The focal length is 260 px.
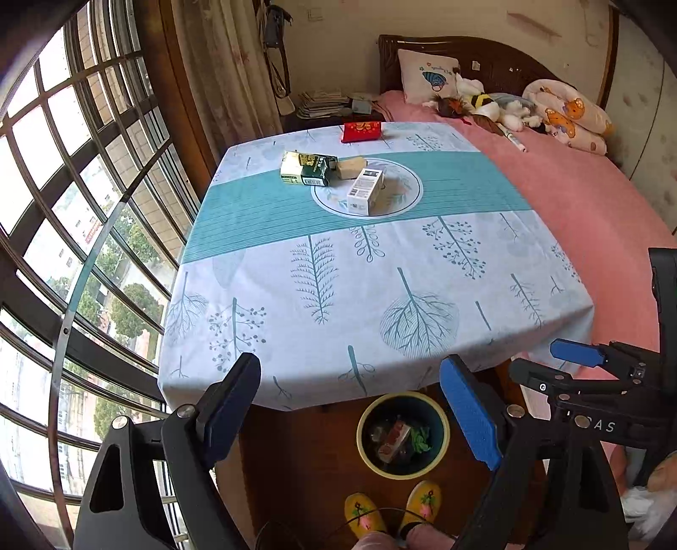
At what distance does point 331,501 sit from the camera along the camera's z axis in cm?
67.5

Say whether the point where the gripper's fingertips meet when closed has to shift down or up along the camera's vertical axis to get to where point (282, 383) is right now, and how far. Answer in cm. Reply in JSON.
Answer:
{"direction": "down", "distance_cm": 7.0}

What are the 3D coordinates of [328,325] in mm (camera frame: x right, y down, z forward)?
(-27, 41, 304)

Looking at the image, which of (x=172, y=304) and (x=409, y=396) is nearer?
(x=172, y=304)

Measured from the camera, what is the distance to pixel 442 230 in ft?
1.25

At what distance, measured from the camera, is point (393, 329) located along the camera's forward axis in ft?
0.97

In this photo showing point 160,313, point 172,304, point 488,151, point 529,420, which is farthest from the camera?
point 488,151

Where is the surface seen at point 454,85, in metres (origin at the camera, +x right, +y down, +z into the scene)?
(0.585, -1.162, 1.042)

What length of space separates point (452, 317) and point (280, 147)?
0.58 m

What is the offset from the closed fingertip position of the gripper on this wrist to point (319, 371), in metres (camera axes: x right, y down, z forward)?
(-0.034, 0.053, 0.143)

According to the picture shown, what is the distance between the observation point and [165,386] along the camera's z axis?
0.873 feet

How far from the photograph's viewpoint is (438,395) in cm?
84.6

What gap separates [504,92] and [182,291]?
207.3 centimetres

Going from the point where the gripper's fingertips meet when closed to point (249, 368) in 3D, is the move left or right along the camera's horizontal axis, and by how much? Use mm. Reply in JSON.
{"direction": "left", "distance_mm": 44}

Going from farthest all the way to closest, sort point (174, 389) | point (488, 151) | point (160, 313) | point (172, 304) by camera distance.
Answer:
point (488, 151) > point (160, 313) > point (172, 304) > point (174, 389)

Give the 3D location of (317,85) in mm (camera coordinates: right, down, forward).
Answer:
(-199, -1230, 1187)

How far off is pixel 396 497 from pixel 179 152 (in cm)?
145.7

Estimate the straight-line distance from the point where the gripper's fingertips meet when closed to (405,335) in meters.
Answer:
0.17

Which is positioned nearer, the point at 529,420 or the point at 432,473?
the point at 529,420

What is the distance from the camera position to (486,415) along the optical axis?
0.238 ft

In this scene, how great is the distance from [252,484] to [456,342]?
900 millimetres

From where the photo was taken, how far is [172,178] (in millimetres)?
696

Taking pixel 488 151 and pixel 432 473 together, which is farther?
pixel 488 151

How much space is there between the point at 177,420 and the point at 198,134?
1038 mm

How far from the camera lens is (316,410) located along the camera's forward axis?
866 millimetres

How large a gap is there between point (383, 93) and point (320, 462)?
6.333 ft

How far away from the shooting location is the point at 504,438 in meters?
0.06
